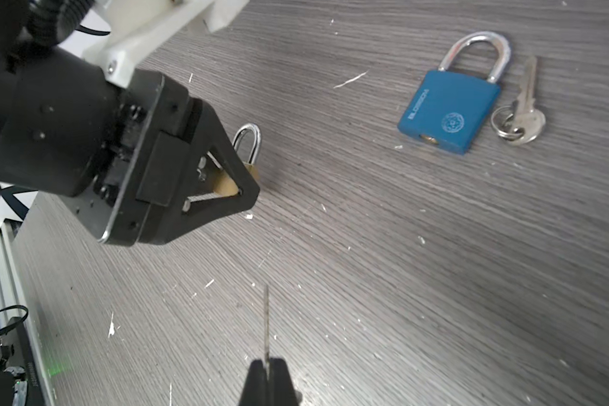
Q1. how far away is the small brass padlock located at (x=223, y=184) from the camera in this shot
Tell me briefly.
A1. Estimated at 20.8 centimetres.

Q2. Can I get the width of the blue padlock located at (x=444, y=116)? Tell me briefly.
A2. roughly 3.6 centimetres

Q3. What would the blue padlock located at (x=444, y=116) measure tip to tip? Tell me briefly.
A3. 6.5 centimetres.

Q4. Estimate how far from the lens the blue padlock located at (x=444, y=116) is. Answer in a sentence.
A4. It's roughly 16.9 centimetres from the lens.

